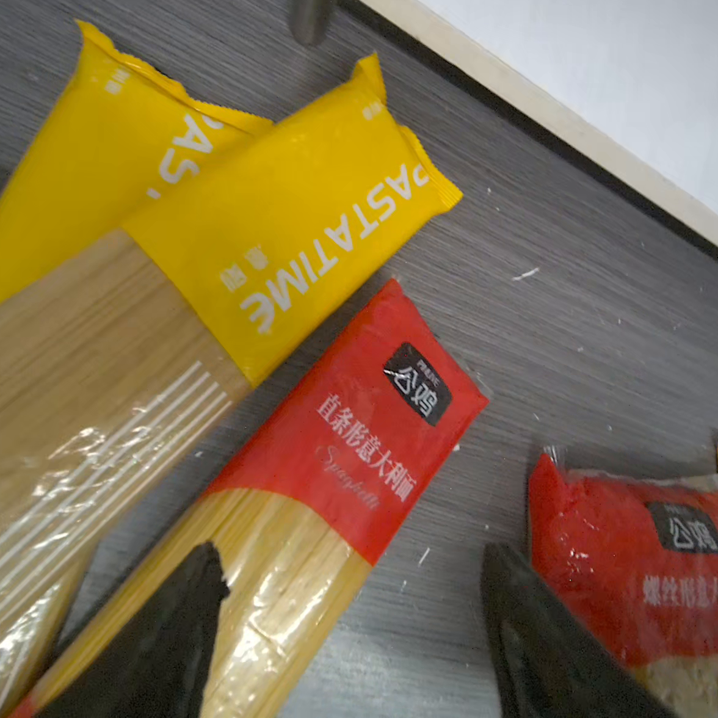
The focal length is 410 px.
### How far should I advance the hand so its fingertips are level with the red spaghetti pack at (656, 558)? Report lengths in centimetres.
8.2 centimetres

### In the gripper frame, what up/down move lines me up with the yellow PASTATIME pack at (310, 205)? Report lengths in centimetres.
Up: 5.4 centimetres

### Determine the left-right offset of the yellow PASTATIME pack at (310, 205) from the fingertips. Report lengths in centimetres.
Left: 1.5 centimetres

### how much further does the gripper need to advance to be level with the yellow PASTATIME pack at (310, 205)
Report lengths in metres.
0.132 metres

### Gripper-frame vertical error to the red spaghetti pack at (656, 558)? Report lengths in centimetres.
Down: 10.9 centimetres

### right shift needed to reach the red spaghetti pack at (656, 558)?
Yes

